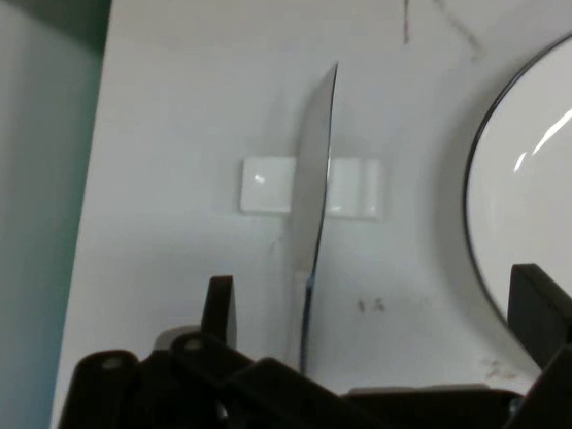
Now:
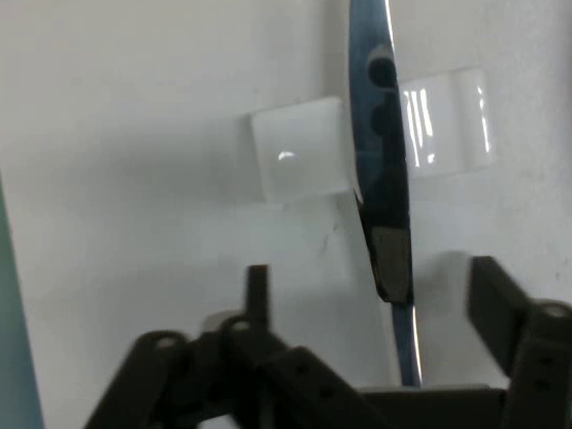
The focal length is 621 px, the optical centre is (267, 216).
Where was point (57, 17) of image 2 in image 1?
[152, 79]
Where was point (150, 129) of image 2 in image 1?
[187, 155]
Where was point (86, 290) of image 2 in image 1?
[118, 246]
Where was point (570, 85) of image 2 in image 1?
[435, 184]
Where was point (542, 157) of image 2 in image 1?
[411, 223]
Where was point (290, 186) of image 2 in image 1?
[257, 204]
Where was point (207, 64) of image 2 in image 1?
[230, 125]
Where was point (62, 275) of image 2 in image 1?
[107, 234]
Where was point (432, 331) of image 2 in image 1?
[323, 319]
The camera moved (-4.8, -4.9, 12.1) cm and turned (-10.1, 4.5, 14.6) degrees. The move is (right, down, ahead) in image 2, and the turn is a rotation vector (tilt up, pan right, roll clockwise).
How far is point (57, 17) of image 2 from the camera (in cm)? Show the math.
In image 1: (152, 79)
Lens distortion: small
Corrected for the turn = (152, 79) rotated by (10.1, -4.5, -14.6) degrees = (46, -1)
Shift in y = -1 - 17 = -18 px
Pixels from centre = -1 - 216 = -217 px
Depth = (focal length * move down - pixels from centre * move ahead) / shift = (621 * (-4.9) - (-217) * 12.1) / (-18) = (-3042.9 - (-2625.7)) / (-18) = -417.2 / (-18) = 23.2 cm
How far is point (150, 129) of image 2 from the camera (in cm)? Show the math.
In image 1: (187, 155)
Lens distortion: small
Corrected for the turn = (187, 155) rotated by (10.1, -4.5, -14.6) degrees = (106, 71)
Shift in y = 71 - 129 = -58 px
Pixels from centre = 71 - 216 = -145 px
Depth = (focal length * move down - pixels from centre * move ahead) / shift = (621 * (-4.9) - (-145) * 12.1) / (-58) = (-3042.9 - (-1754.5)) / (-58) = -1288.4 / (-58) = 22.2 cm
